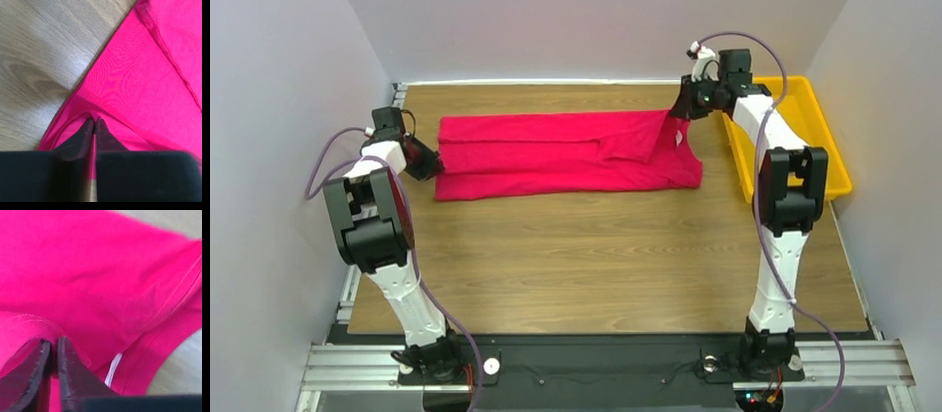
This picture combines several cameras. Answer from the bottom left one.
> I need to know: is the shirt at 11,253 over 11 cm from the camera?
yes
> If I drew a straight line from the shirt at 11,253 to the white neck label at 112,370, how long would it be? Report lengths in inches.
That's roughly 5.1 in.
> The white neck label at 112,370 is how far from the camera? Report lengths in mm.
Roughly 228 mm.
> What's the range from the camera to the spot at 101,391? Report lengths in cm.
8.1 cm.
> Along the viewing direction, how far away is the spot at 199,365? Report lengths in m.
0.227 m from the camera.
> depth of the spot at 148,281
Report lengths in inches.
8.7 in from the camera.
